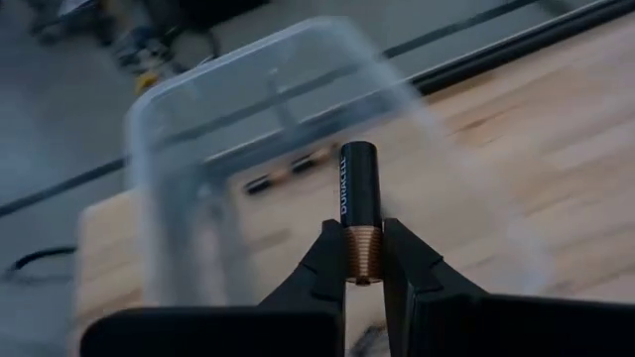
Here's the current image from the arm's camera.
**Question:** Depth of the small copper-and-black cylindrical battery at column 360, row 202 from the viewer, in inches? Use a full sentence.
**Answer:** The small copper-and-black cylindrical battery at column 360, row 202 is at a depth of 3.9 inches.

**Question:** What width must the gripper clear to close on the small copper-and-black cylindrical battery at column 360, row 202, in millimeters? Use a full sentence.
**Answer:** Width-wise, the small copper-and-black cylindrical battery at column 360, row 202 comes in at 12 millimeters.

